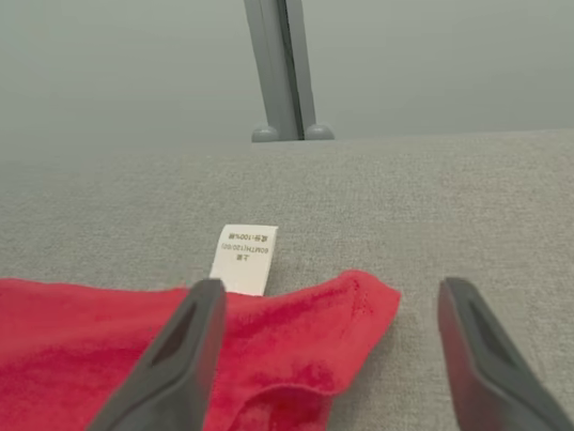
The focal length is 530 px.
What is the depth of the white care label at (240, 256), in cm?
24.1
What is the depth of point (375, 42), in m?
0.637
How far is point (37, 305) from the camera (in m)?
0.227
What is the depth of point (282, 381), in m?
0.171
